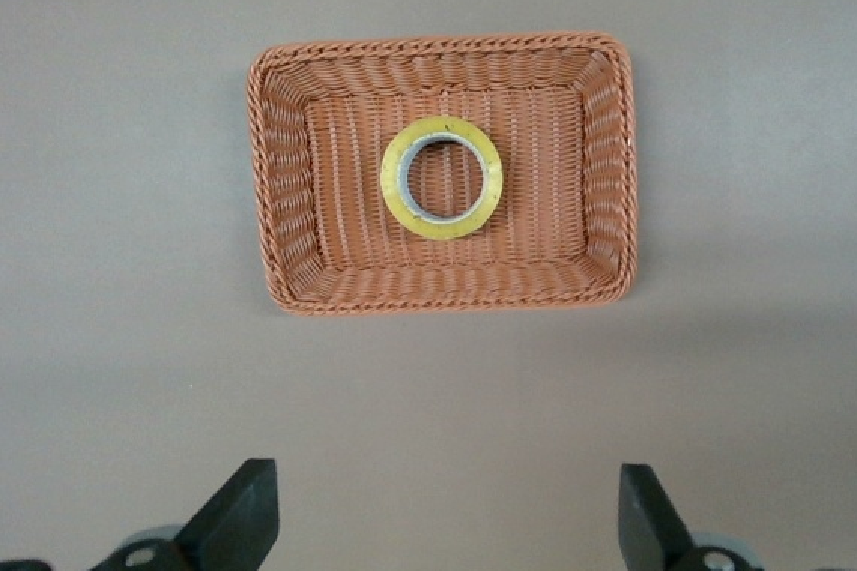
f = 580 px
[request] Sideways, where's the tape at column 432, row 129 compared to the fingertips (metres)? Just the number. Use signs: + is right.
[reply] -0.039
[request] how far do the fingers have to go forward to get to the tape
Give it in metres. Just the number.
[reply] 0.386
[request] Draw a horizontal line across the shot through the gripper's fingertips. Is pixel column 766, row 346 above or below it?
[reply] above
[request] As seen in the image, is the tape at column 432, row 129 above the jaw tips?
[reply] yes
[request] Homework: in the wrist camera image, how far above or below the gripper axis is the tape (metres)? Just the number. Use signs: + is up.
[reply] 0.163
